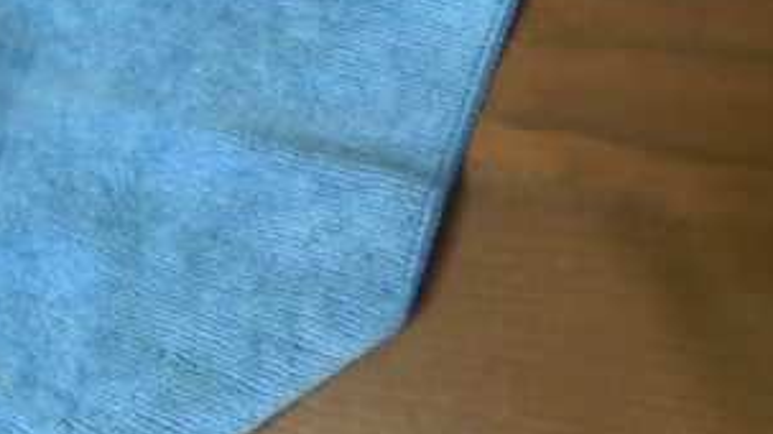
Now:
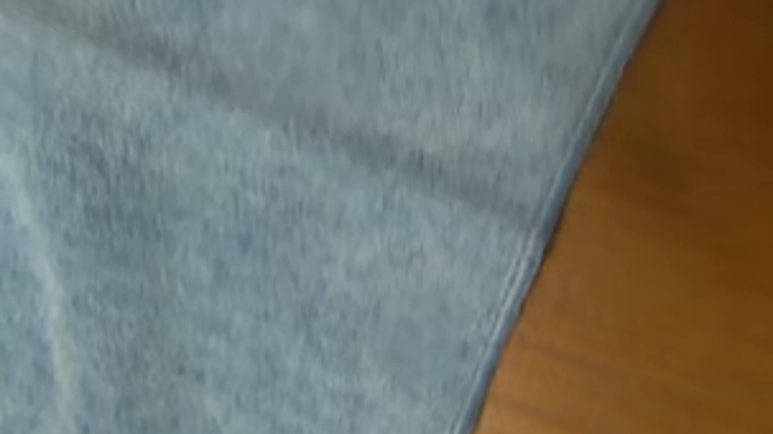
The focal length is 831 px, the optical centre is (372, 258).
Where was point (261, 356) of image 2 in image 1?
out of view
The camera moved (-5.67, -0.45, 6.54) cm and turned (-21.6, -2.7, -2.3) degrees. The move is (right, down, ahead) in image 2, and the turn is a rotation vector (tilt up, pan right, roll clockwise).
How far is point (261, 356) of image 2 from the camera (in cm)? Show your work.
Same point in image 1: out of view, so can't triangulate
Depth by eye ≈ 20.5 cm
